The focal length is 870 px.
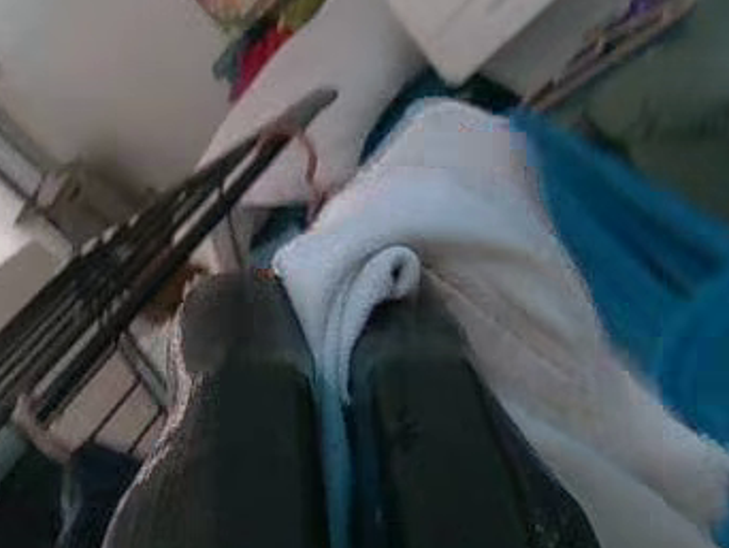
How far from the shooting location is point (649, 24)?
1079 millimetres

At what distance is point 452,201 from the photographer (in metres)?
0.107

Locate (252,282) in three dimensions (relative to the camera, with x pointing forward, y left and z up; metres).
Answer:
(0.089, 0.012, -0.001)

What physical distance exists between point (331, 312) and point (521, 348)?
32 millimetres

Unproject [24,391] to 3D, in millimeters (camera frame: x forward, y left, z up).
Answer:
(686, 285, -98)

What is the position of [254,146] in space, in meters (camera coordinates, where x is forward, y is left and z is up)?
(0.899, 0.118, 0.136)

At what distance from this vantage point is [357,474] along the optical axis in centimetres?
7.0

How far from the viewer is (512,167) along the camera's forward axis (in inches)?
5.07

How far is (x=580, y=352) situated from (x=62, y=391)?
2.151ft

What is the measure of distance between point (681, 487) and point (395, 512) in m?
0.070

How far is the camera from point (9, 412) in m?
0.701

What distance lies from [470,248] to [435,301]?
0.058ft

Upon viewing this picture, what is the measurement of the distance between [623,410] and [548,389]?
0.014 m

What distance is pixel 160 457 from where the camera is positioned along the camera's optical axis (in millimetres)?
68

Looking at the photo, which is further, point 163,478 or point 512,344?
point 512,344

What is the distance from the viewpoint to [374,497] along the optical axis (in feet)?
0.219

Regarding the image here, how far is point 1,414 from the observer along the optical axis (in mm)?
702

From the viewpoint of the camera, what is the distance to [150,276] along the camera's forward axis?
0.789 meters
